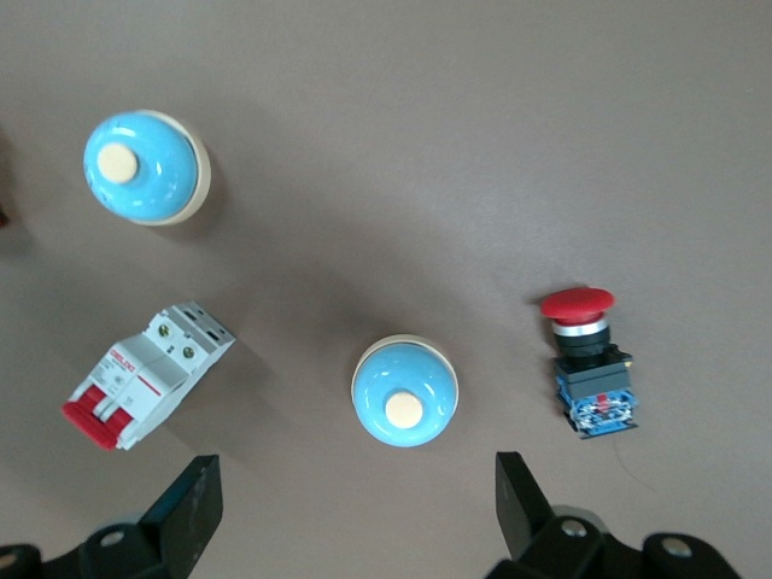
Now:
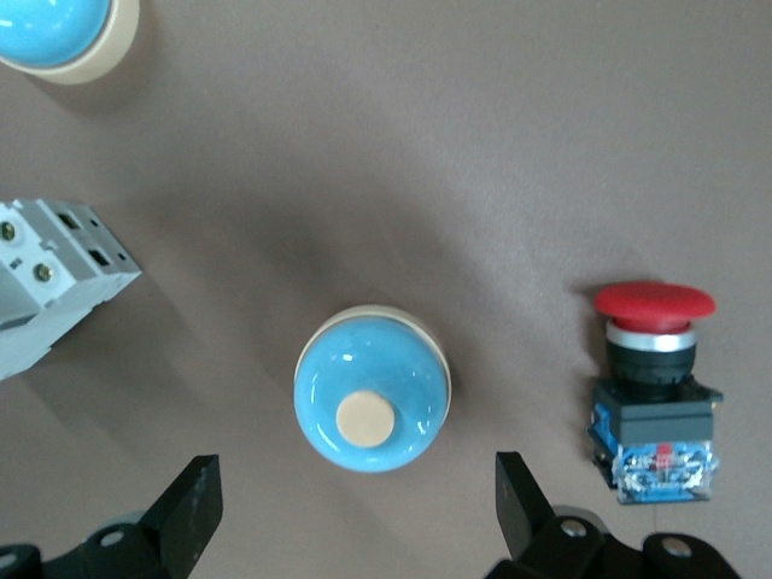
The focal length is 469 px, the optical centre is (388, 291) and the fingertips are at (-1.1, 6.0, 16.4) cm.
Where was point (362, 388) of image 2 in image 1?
[398, 391]
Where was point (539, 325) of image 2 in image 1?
[510, 329]
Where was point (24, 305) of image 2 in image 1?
[181, 375]
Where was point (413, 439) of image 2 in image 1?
[437, 419]
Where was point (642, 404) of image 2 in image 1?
[581, 371]
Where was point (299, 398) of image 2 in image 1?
[359, 406]
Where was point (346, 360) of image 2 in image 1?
[384, 375]
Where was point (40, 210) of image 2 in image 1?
[176, 312]
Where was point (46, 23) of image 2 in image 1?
[162, 196]
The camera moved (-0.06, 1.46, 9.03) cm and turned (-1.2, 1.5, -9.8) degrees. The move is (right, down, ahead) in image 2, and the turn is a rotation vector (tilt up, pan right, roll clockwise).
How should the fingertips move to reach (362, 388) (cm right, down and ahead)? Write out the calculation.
Same point in image 1: (398, 391)
Lens distortion: small
With the camera's turn undone = (398, 391) rotated by (1.2, -1.5, 9.8) degrees = (370, 380)
Parallax in x = 370 - 362 = 8 px, too small to triangulate
Depth: about 16.0 cm
Right of the camera = (x - centre x) * depth / focal length = (362 - 388) * 16.0 / 469 = -0.9 cm
Down from the camera = (y - centre y) * depth / focal length = (388 - 291) * 16.0 / 469 = 3.3 cm
From the fingertips = (right, down, depth) - fingertips = (-0.9, 3.3, 16.0) - (-1.1, 6.0, 16.4) = (0.2, -2.7, -0.4) cm
If I closed now, would that point be between the fingertips? no
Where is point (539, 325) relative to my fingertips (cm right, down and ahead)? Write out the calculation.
Same point in image 1: (510, 329)
Lens distortion: small
With the camera's turn undone = (510, 329) rotated by (1.2, -1.5, 9.8) degrees = (489, 338)
Parallax in x = 489 - 539 = -50 px
Pixels from centre = 489 - 388 = 101 px
Depth = (focal length * move right - pixels from centre * move ahead) / parallax = (469 * (-0.06) - 101 * 9.03) / (-50) = (-28.14 - 912.03) / (-50) = -940.17 / (-50) = 18.8 cm
Right of the camera = (x - centre x) * depth / focal length = (539 - 388) * 18.8 / 469 = 6.1 cm
Down from the camera = (y - centre y) * depth / focal length = (325 - 291) * 18.8 / 469 = 1.4 cm
From the fingertips = (right, down, depth) - fingertips = (6.1, 1.4, 18.8) - (-1.1, 6.0, 16.4) = (7.2, -4.6, 2.4) cm
If I closed now, would that point be between the fingertips? no
